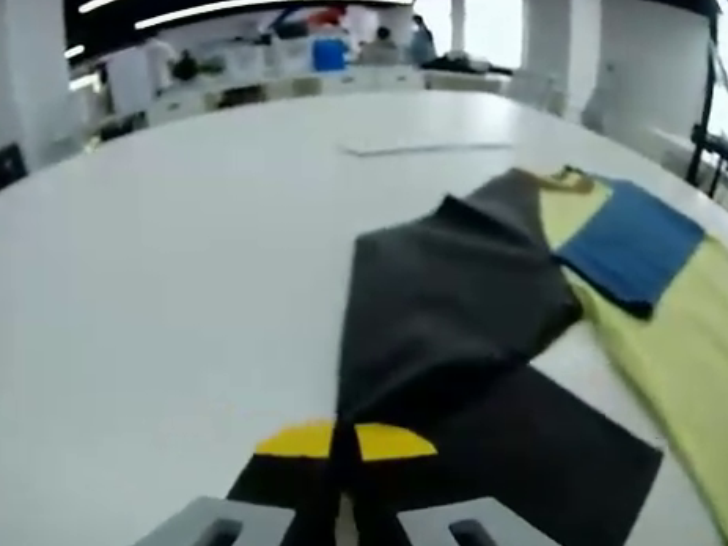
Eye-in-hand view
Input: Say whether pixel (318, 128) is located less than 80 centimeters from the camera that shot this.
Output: yes
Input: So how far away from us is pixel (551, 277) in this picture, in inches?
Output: around 7.4 inches
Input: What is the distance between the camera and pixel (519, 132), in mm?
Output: around 538 millimeters
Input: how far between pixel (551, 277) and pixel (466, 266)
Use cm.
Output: around 5.9 centimeters
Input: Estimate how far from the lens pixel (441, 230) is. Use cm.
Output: around 22.6 centimeters
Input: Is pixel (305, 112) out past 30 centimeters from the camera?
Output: yes
